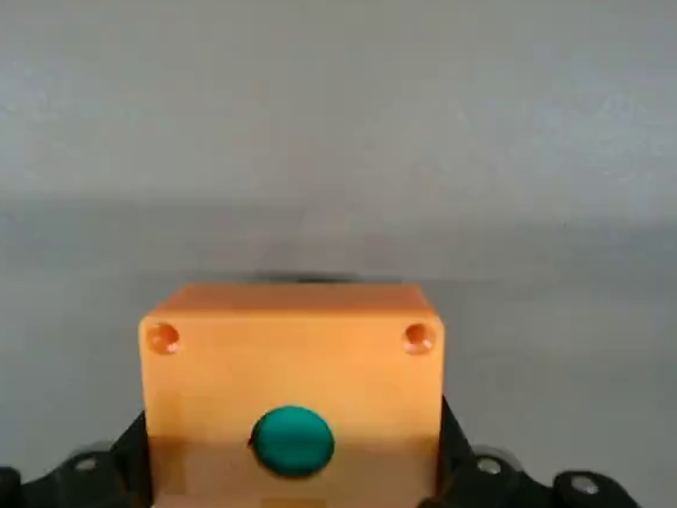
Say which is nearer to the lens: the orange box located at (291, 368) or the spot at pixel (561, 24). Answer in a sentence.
The orange box located at (291, 368) is nearer.
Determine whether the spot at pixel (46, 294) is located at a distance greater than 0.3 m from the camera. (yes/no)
no
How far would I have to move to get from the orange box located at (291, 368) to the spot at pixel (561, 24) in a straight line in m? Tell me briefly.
Approximately 0.17 m.
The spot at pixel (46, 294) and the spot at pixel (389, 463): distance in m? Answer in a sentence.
I get 0.16 m.
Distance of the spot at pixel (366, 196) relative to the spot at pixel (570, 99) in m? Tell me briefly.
Somewhere around 0.09 m.
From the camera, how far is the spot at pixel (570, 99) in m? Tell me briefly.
0.19 m from the camera.
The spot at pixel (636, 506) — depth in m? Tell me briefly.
0.09 m or so.
